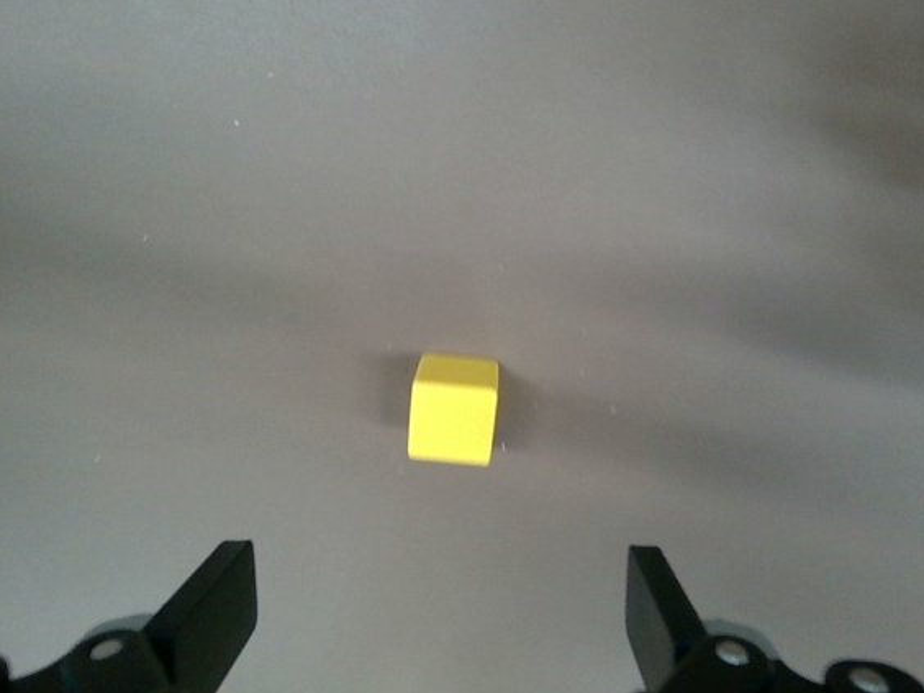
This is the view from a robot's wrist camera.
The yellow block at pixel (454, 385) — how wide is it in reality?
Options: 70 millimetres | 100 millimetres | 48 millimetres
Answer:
48 millimetres
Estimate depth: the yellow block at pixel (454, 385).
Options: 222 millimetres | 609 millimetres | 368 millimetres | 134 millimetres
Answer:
368 millimetres
